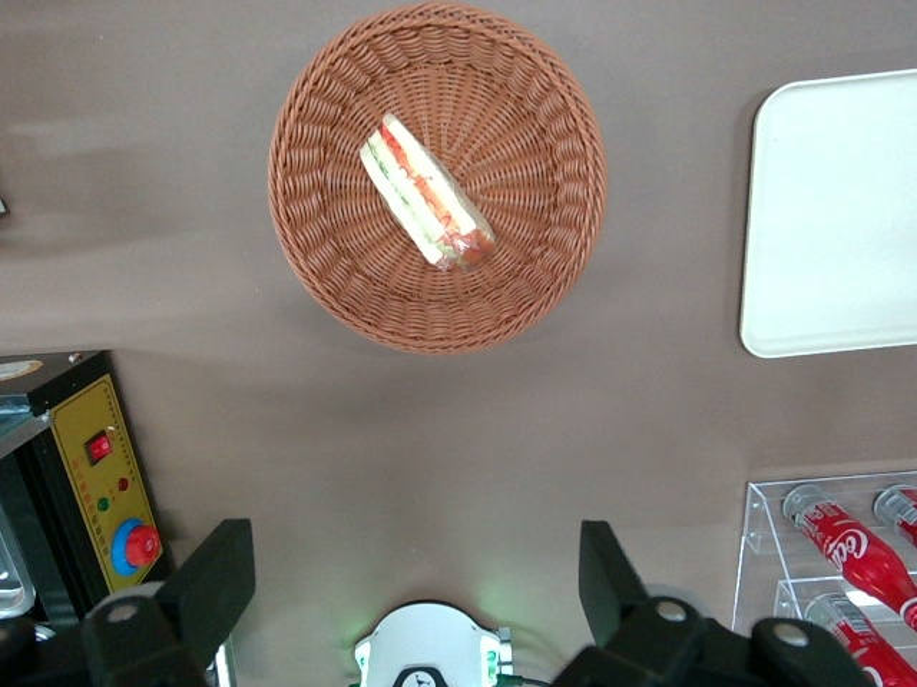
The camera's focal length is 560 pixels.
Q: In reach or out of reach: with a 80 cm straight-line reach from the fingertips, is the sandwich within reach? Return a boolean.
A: True
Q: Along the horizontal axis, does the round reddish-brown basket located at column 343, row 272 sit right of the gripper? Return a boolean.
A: False
